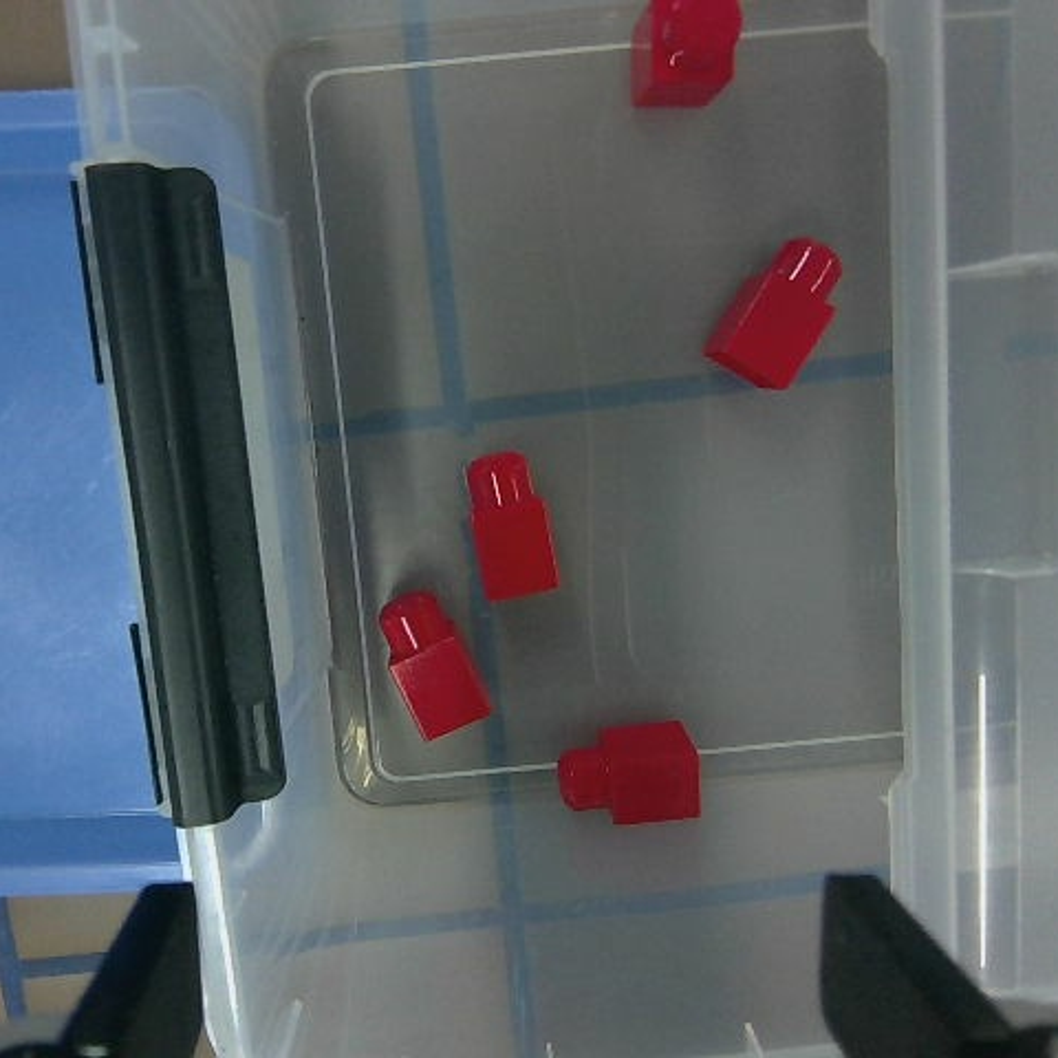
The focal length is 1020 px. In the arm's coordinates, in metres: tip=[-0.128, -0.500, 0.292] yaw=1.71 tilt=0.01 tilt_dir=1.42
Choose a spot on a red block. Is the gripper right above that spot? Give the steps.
Red block: at (763, 340)
Going straight down, the gripper lands at: (449, 587)
Gap right in the picture ≈ 0.122 m
Gap up in the picture ≈ 0.101 m
Picture right, in the arm's axes = (cos(yaw), sin(yaw)) = (cos(1.71), sin(1.71)) = (-0.139, 0.990)
Picture up, in the arm's axes = (-sin(yaw), cos(yaw)) = (-0.990, -0.139)
Move = gap right × picture right + gap up × picture up = 0.122 × (-0.139, 0.990) + 0.101 × (-0.990, -0.139) = (-0.117, 0.107) m
Target = tip + move = (-0.128, -0.500) + (-0.117, 0.107) = (-0.245, -0.393) m
Length of the move = √((-0.117)² + 0.107²) = 0.159 m
Lined up (within 0.02 m)? 0.159 ≥ 0.02, so no
